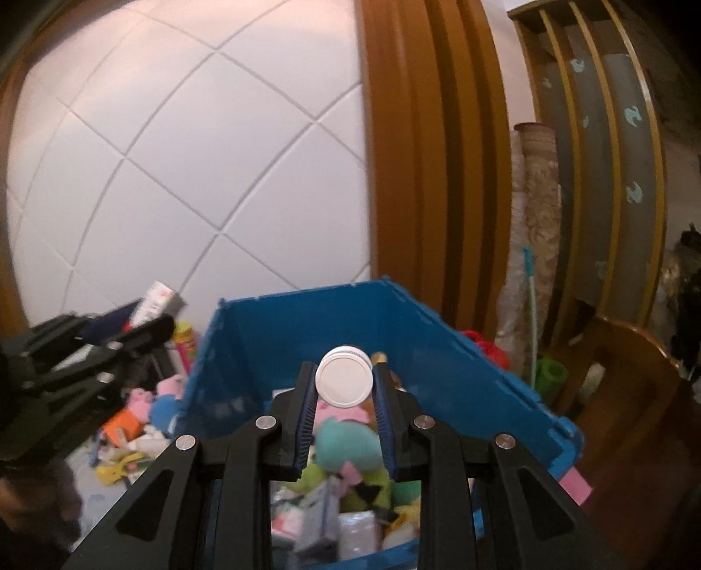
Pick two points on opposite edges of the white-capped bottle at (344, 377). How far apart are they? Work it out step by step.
Actual span ≈ 2.3 cm
Edge pixels: (315, 377), (372, 377)
Span in pixels = 372 - 315 = 57 px
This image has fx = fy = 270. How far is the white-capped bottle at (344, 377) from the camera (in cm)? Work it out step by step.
Depth = focal length · actual span / span in pixels = 270 · 2.3 / 57 = 10.9 cm
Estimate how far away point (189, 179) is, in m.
0.623
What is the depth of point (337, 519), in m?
0.256
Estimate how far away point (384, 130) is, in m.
0.616
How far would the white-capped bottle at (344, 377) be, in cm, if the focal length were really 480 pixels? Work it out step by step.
Depth = focal length · actual span / span in pixels = 480 · 2.3 / 57 = 19.4 cm
